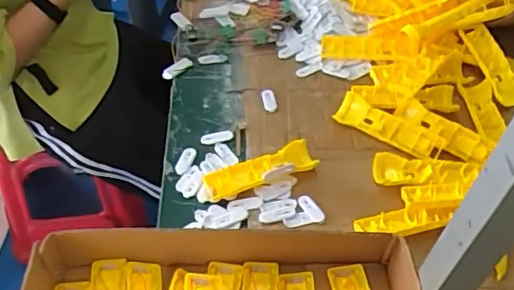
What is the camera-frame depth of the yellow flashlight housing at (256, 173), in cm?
77.6
